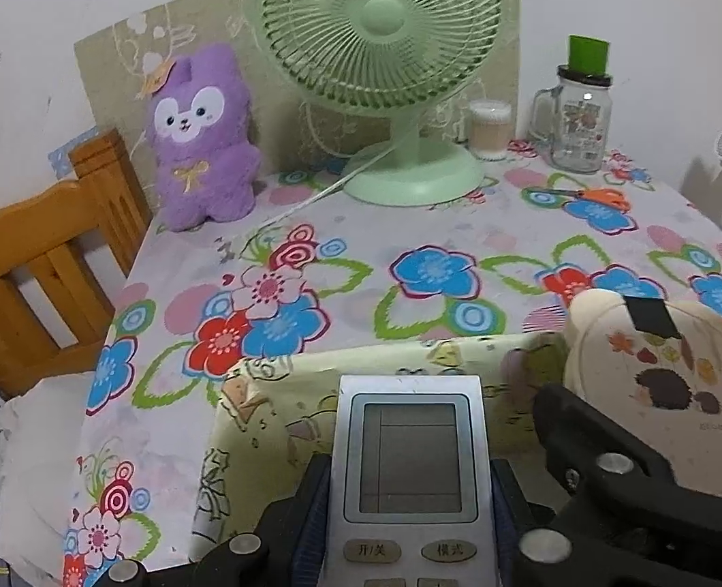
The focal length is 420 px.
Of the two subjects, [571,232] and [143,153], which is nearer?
[571,232]

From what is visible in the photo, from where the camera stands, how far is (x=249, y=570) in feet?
0.202

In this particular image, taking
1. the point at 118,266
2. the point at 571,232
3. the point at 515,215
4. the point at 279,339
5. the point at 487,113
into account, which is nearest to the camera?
the point at 279,339

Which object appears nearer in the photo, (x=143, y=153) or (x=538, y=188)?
(x=538, y=188)

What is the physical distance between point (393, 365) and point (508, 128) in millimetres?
466

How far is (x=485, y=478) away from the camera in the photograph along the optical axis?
97 millimetres

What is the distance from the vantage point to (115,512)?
21.9 cm

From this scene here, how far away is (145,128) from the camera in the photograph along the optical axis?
1.477ft

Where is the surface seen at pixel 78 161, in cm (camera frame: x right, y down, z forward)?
(-37.4, -18.9, 44.5)

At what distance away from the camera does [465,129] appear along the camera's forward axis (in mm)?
543

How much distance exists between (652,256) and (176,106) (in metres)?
0.539

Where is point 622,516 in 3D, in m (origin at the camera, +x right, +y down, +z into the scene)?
(0.046, 0.038, 0.055)

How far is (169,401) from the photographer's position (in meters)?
0.287

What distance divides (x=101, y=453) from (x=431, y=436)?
0.900ft

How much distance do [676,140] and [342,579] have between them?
0.909 meters

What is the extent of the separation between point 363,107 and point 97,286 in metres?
0.509

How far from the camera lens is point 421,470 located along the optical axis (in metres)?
0.102

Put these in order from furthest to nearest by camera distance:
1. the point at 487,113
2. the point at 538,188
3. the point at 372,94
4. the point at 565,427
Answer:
1. the point at 487,113
2. the point at 538,188
3. the point at 372,94
4. the point at 565,427

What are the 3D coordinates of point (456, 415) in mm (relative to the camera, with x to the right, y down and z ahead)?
(27, 34, 112)

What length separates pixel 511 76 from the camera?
0.533m

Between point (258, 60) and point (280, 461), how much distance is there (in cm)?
48.5

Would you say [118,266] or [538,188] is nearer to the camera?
[538,188]

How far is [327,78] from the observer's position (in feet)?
1.101
